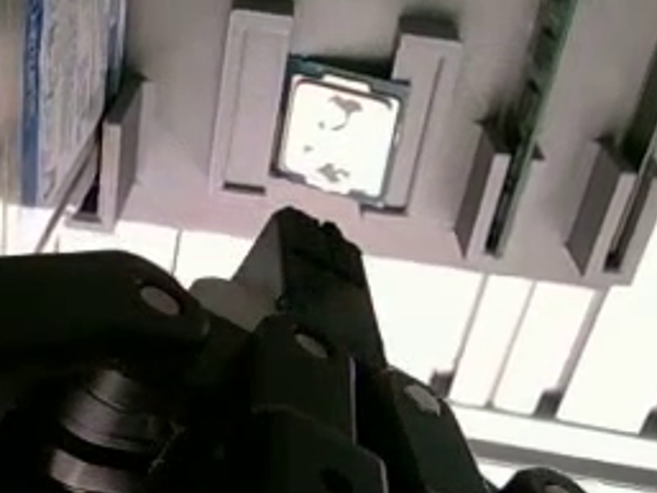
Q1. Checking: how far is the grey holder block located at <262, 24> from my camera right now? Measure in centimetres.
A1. 27.8 cm, roughly.

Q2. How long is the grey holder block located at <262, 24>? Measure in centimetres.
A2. 5.5 cm.

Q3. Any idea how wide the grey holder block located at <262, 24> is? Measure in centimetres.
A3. About 1.8 cm.

